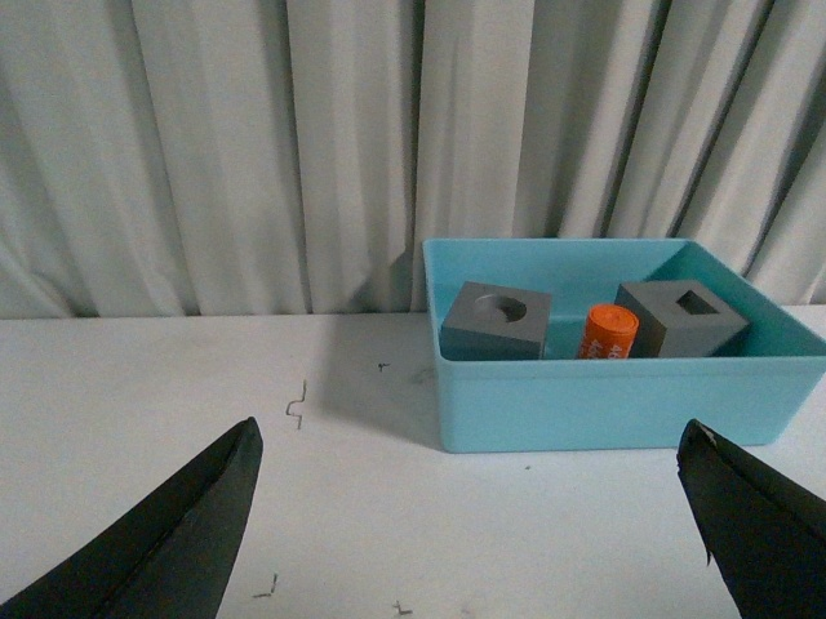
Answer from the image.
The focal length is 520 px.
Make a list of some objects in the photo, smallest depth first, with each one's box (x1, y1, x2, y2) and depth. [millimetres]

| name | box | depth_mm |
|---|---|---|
| blue open box | [423, 239, 826, 453] | 410 |
| orange cylinder | [577, 304, 639, 359] | 441 |
| gray block | [440, 281, 551, 361] | 462 |
| gray block | [616, 280, 749, 357] | 481 |
| gray curtain | [0, 0, 826, 319] | 509 |

